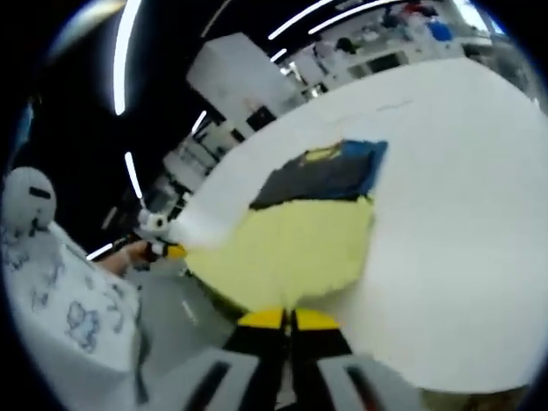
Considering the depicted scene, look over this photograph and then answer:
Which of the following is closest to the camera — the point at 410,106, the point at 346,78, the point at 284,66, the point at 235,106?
the point at 410,106

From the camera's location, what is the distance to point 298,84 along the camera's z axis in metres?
2.325

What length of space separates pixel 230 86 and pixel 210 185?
2.265 m

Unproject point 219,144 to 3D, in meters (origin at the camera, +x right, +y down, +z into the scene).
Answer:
(-1.760, -1.968, 5.490)

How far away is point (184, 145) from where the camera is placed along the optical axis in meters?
5.408

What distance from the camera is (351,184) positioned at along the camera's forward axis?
288mm

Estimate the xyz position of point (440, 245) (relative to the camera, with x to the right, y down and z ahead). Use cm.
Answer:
(17.9, 3.9, 13.5)

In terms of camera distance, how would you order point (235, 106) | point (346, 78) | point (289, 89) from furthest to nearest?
point (235, 106) → point (289, 89) → point (346, 78)

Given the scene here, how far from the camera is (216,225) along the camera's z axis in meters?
0.640

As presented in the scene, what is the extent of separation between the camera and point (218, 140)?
5398mm

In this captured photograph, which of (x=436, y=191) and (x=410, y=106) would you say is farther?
(x=410, y=106)

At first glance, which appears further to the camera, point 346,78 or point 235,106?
point 235,106

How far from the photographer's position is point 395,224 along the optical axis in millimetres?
195

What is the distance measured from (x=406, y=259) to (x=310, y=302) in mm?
128

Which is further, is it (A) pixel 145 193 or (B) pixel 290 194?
(A) pixel 145 193

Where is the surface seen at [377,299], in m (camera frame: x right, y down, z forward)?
(0.108, 0.097, 0.153)

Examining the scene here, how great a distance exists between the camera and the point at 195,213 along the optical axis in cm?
105.9

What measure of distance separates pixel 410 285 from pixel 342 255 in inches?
3.52

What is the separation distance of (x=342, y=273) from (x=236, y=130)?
363.7 centimetres

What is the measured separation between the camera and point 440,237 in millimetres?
139

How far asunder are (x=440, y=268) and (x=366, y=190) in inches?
6.61

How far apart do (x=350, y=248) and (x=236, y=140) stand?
3795 mm

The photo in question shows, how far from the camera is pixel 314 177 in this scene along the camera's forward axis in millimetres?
381
